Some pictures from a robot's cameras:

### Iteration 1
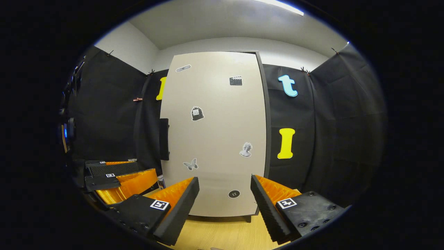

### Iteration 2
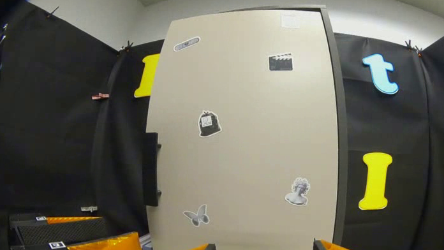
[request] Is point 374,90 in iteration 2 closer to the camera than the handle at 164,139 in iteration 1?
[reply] No.
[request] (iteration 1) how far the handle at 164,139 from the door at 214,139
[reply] 186mm.
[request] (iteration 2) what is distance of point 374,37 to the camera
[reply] 903mm.
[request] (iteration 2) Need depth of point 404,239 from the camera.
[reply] 575mm.
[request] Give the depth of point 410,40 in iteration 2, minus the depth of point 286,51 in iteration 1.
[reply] -180mm.
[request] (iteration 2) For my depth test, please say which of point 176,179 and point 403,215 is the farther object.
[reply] Point 403,215.
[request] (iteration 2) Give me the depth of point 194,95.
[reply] 417mm.
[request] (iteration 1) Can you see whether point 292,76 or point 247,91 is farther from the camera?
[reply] Point 292,76.
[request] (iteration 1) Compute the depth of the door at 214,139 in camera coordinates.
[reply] 370mm.
